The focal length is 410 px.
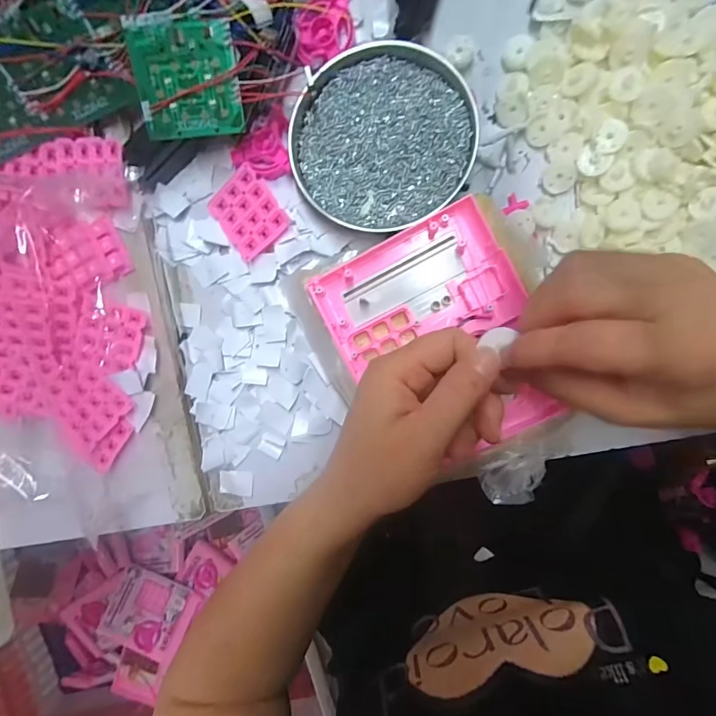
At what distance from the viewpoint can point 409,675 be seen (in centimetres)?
21.5

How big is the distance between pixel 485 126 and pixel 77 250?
0.342 metres

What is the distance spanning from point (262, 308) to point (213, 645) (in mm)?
242

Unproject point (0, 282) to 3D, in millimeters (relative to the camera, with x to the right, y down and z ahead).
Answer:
(-276, -58, 310)

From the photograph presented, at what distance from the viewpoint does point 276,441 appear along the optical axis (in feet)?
1.122

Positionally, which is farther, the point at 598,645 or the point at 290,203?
the point at 290,203

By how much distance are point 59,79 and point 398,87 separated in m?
0.254

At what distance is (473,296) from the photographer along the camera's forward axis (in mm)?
297

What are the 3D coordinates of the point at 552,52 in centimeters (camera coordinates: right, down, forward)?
(14.2, -22.4, 30.3)

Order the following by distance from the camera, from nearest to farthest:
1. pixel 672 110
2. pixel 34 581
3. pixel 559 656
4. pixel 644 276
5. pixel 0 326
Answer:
1. pixel 644 276
2. pixel 559 656
3. pixel 672 110
4. pixel 0 326
5. pixel 34 581

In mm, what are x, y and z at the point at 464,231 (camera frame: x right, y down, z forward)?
(76, -90, 293)

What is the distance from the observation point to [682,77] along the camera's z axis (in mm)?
282

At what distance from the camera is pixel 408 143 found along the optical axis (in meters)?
0.314

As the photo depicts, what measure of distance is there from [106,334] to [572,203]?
0.384m

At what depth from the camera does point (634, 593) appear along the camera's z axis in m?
0.333

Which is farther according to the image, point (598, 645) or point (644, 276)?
point (598, 645)

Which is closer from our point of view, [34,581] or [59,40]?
[59,40]

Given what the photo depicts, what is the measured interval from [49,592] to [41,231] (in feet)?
3.208

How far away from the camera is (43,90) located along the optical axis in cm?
30.5

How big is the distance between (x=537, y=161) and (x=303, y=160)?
181 millimetres

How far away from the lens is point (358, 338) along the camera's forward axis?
30.8cm

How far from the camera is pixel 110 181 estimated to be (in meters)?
0.325

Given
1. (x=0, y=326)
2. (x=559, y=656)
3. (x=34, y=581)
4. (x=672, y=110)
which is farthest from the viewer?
(x=34, y=581)
